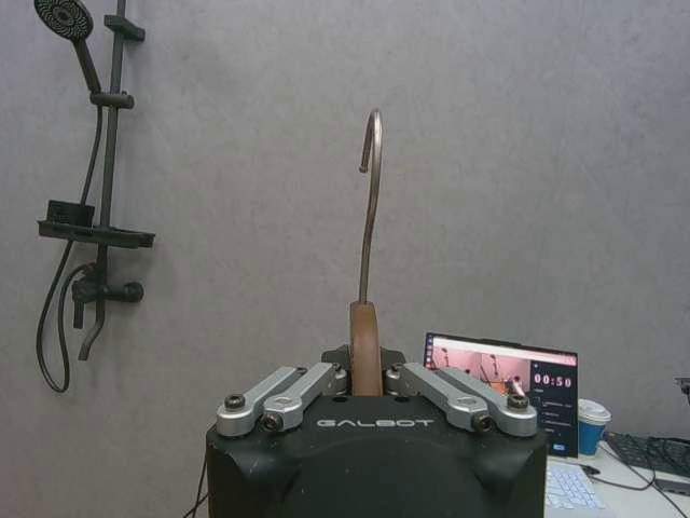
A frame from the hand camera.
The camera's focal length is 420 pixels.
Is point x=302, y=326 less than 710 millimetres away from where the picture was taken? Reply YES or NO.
NO.

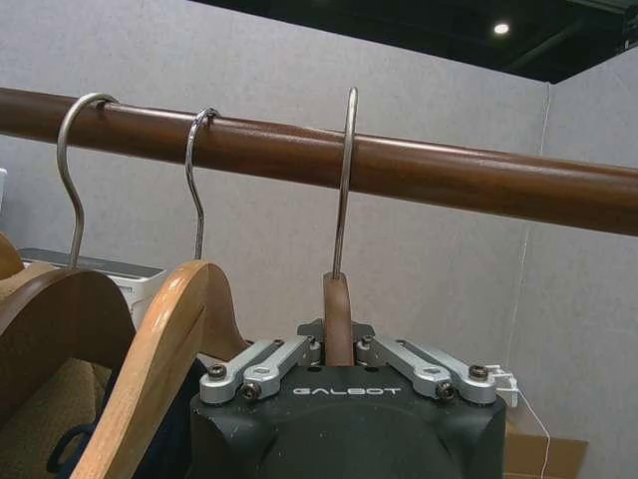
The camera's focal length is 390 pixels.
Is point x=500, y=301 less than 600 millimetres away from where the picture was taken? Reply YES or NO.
NO.

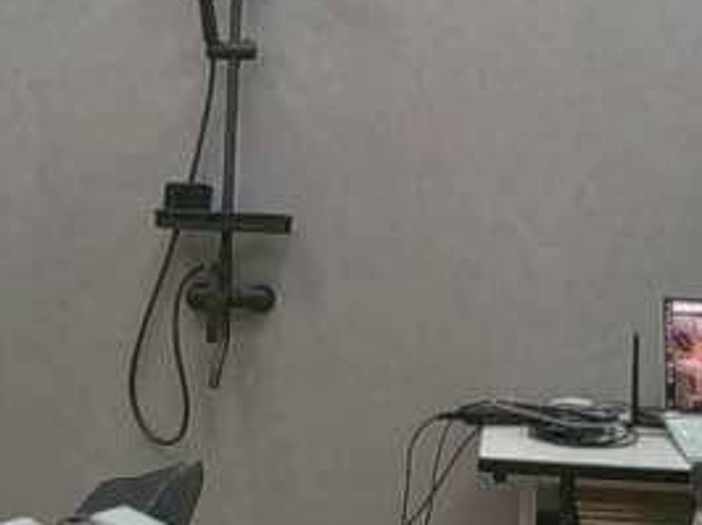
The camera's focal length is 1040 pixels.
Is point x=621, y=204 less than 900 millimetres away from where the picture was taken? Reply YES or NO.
NO.

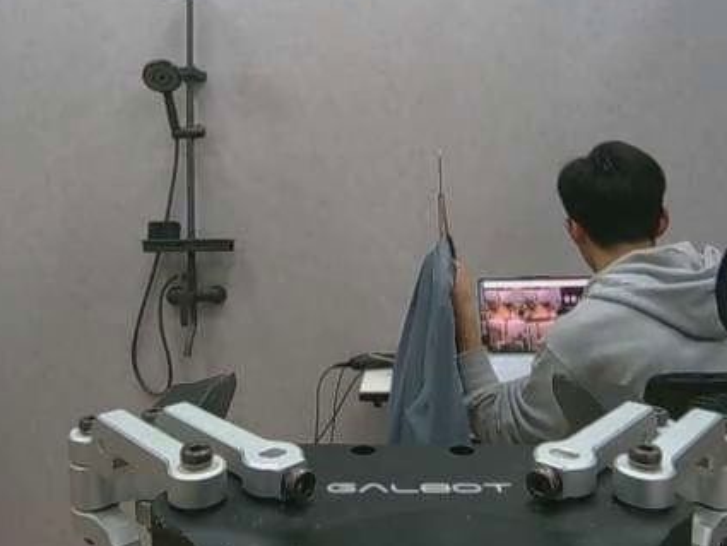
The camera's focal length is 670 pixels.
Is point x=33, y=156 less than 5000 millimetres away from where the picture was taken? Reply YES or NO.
YES.

